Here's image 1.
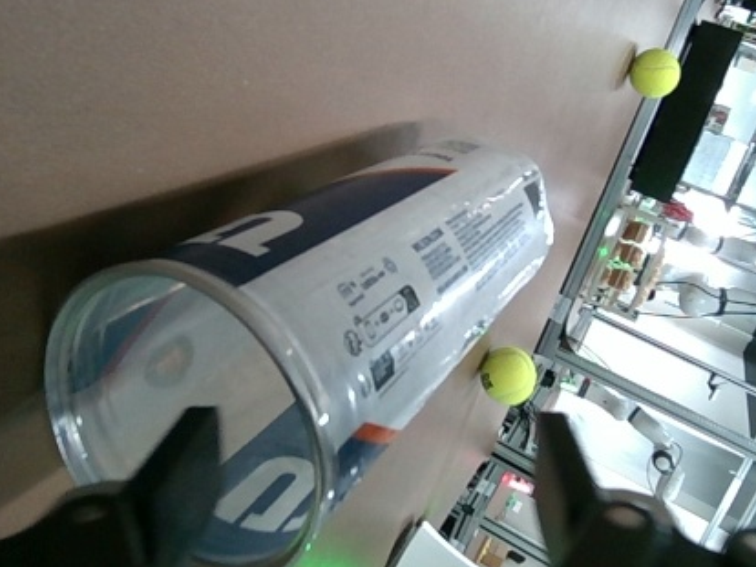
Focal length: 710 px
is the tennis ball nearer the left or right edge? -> right
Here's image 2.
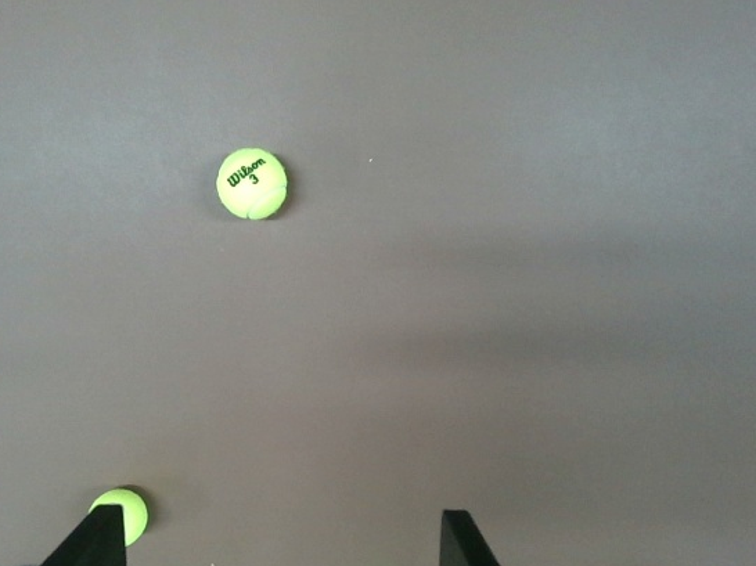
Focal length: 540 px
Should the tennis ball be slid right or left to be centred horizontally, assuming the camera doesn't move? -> right
